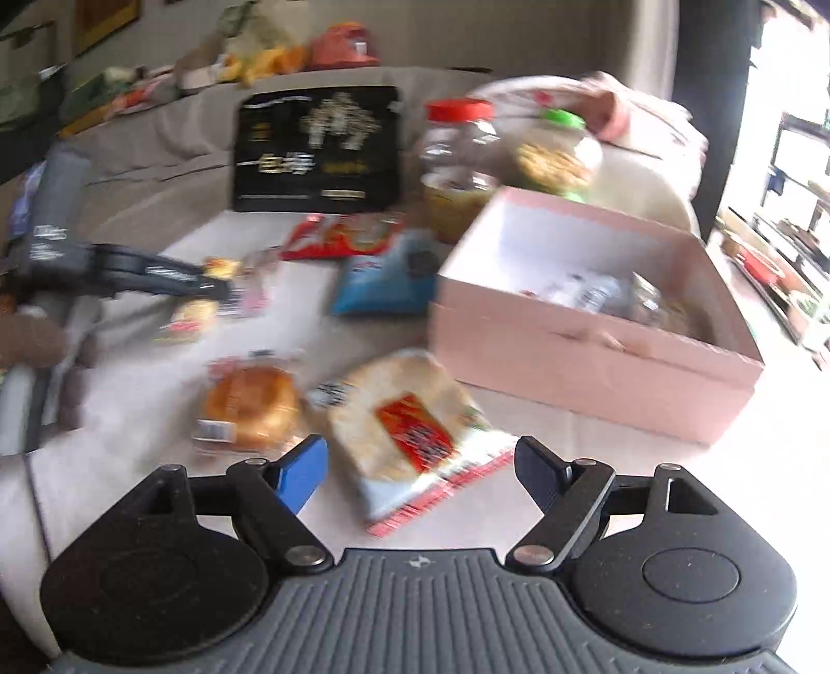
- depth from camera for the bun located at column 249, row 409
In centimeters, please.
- 19.3 cm
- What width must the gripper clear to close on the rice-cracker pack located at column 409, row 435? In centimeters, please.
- 7.1 cm
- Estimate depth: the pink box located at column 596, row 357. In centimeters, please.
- 18.5 cm
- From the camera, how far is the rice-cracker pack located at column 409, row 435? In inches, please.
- 7.3 in
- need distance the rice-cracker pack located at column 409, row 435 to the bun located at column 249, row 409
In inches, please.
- 3.4 in
